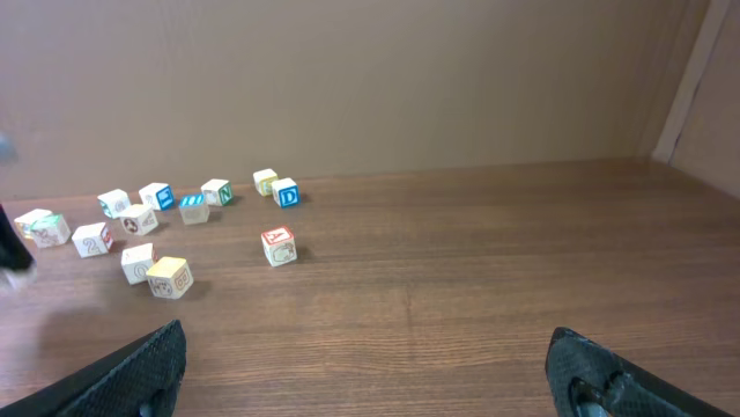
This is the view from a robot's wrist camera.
If you kept only the pixel columns with index below width / 2, would the yellow-topped cube @ <169, 276> still be visible?
yes
If an object sitting exactly at the photo's centre swapped places with the yellow-topped cube @ <169, 276>, which way would the yellow-topped cube @ <169, 276> move, right or left?
right
